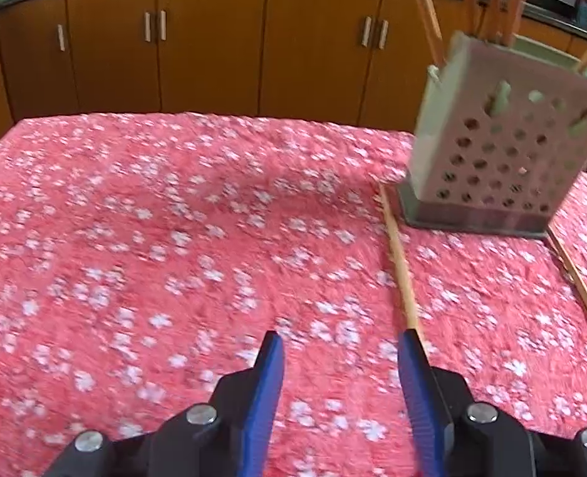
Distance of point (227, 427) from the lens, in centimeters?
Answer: 7.5 cm
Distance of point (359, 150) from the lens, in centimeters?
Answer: 34.9 cm
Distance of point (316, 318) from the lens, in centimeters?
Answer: 21.1 cm
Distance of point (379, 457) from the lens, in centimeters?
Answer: 15.3 cm
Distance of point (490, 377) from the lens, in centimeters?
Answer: 18.4 cm
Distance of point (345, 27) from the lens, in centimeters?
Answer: 117.6 cm
